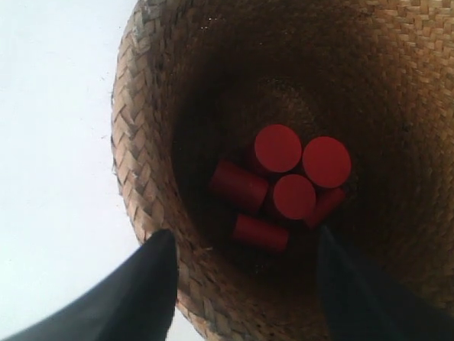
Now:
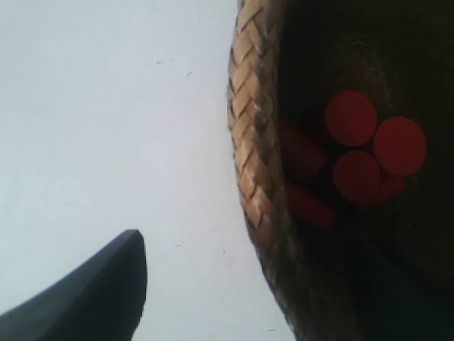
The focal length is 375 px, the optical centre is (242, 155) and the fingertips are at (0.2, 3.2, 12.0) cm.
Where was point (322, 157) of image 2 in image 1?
[262, 186]
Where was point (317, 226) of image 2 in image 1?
[273, 249]
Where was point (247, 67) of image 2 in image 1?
[122, 148]
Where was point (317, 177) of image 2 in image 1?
[262, 206]
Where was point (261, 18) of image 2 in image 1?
[126, 111]
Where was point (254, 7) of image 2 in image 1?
[120, 104]
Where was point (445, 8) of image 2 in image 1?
[326, 43]
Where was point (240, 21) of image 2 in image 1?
[112, 116]
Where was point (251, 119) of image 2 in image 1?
[133, 185]
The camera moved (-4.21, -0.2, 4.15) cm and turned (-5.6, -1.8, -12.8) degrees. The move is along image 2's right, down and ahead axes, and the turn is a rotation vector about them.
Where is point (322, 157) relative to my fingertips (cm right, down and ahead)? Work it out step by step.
Same point in image 1: (262, 186)
Lens distortion: small
With the camera's turn undone = (262, 186) rotated by (5.6, 1.8, 12.8) degrees = (270, 155)
Shift in x = 270 - 322 = -52 px
Pixels from centre = 270 - 242 = 28 px
Depth = (focal length * move right - pixels from centre * move ahead) / shift = (375 * (-4.21) - 28 * 4.15) / (-52) = (-1578.75 - 116.2) / (-52) = -1694.95 / (-52) = 32.6 cm
Right of the camera = (x - centre x) * depth / focal length = (322 - 242) * 32.6 / 375 = 7.0 cm
Down from the camera = (y - centre y) * depth / focal length = (157 - 155) * 32.6 / 375 = 0.2 cm
Offset = (right, down, depth) - fingertips = (7.0, 0.2, 32.6) - (0.2, 3.2, 12.0) = (6.8, -3.0, 20.6) cm
Is that point where the fingertips would close? no
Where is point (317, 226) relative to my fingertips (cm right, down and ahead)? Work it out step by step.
Same point in image 1: (273, 249)
Lens distortion: small
With the camera's turn undone = (273, 249) rotated by (5.6, 1.8, 12.8) degrees = (267, 217)
Shift in x = 267 - 317 = -50 px
Pixels from centre = 267 - 242 = 25 px
Depth = (focal length * move right - pixels from centre * move ahead) / shift = (375 * (-4.21) - 25 * 4.15) / (-50) = (-1578.75 - 103.75) / (-50) = -1682.5 / (-50) = 33.6 cm
Right of the camera = (x - centre x) * depth / focal length = (317 - 242) * 33.6 / 375 = 6.7 cm
Down from the camera = (y - centre y) * depth / focal length = (226 - 155) * 33.6 / 375 = 6.4 cm
Offset = (right, down, depth) - fingertips = (6.7, 6.4, 33.6) - (0.2, 3.2, 12.0) = (6.5, 3.2, 21.6) cm
Is that point where the fingertips would close? no
